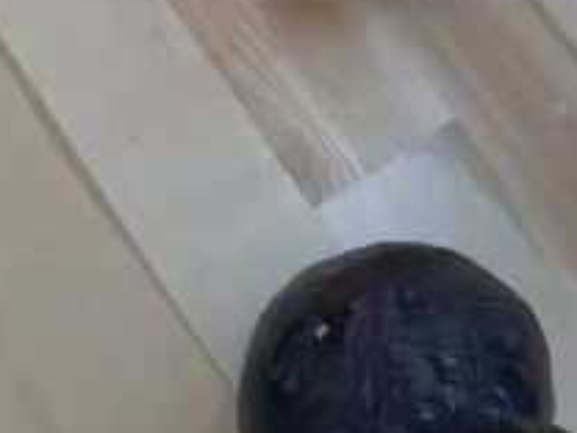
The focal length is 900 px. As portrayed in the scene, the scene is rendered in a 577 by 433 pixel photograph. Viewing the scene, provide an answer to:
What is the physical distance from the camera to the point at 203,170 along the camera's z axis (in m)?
0.24

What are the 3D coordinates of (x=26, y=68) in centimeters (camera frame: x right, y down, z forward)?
(-7.3, -4.2, 24.8)

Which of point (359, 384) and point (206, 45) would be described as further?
point (206, 45)

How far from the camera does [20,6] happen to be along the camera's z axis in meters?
0.25

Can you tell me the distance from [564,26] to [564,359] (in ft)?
0.28

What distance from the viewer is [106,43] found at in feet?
0.82

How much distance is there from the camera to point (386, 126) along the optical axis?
0.25 metres

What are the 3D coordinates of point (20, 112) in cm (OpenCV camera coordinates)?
(-7.4, -2.9, 24.5)

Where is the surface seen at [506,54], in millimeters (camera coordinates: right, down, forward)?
(55, -41, 255)

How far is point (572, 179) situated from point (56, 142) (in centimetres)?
13.4

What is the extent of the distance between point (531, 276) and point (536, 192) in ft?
0.07

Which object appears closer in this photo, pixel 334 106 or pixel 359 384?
pixel 359 384

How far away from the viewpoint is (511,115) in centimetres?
25.2

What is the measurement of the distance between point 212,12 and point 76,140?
2.00 inches

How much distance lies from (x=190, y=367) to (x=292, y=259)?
39 mm

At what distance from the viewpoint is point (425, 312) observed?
0.615 feet

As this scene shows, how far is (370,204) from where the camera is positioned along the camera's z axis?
24.5cm

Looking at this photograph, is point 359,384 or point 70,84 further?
point 70,84

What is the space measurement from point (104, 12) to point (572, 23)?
0.12 m

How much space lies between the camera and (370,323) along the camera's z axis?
0.613ft

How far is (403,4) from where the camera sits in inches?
10.12
